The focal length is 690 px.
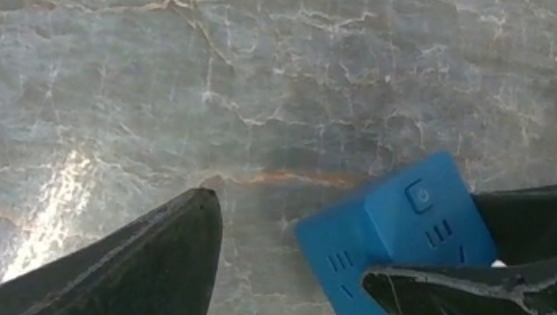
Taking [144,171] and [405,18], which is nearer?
[144,171]

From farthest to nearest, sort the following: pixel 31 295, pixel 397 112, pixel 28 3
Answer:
1. pixel 397 112
2. pixel 28 3
3. pixel 31 295

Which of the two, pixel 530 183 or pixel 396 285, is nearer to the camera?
pixel 396 285

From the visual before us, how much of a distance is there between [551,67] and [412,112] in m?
0.100

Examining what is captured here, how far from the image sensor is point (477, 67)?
0.402m

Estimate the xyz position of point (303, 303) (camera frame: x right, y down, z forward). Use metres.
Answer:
(0.015, 0.076, 0.374)

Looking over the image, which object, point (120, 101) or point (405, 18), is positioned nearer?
point (120, 101)

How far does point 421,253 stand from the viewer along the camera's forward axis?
0.293 metres

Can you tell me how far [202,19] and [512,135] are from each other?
19.1 centimetres

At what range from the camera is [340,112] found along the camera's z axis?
1.266ft

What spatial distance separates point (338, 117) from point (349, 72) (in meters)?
0.027

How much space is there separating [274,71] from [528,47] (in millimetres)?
160

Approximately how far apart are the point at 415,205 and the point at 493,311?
65 mm

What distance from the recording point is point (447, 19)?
401 millimetres

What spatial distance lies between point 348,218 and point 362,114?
10.6cm

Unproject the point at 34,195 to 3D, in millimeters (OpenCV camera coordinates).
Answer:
(-112, 17, 358)

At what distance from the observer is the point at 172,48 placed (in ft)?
1.226

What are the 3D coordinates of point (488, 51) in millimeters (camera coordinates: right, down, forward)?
(128, -64, 404)

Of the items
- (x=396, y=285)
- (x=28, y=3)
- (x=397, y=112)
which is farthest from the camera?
(x=397, y=112)

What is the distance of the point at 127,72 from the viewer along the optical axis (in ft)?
1.212

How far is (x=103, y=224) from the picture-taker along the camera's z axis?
0.362 m

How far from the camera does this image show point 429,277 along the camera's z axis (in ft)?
0.863

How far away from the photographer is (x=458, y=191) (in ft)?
1.027
